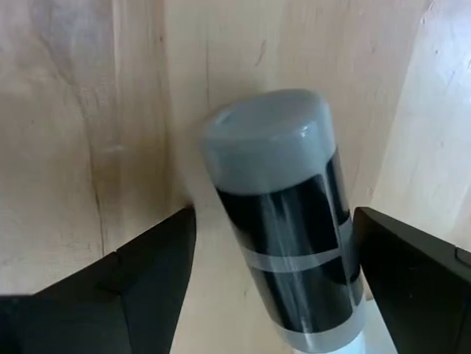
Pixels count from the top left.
In this picture, how far from the camera is the grey-capped black bottle at (282, 233) in inches? A rough figure will do.

3 inches

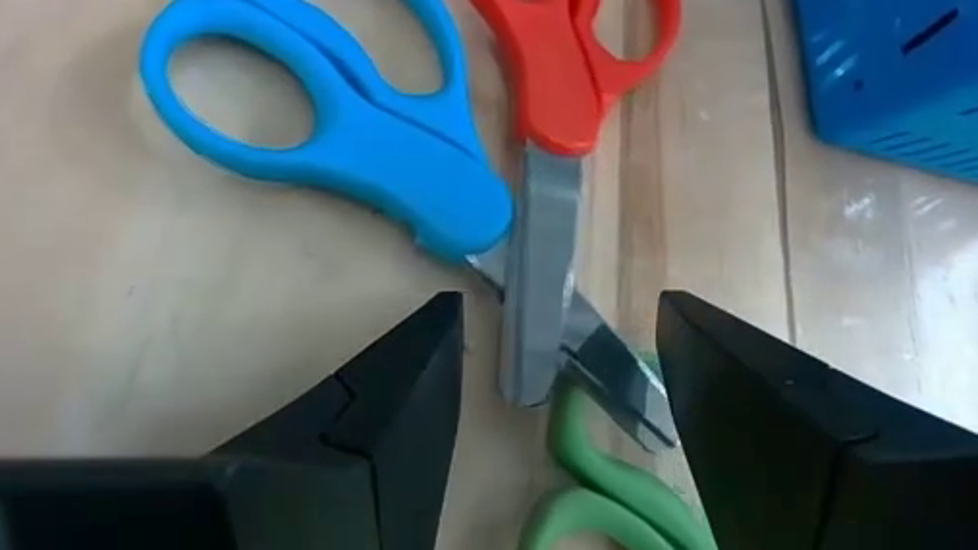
In this picture, how far from the camera is the blue basket at (946, 33) in inches? A rough figure will do.

5 inches

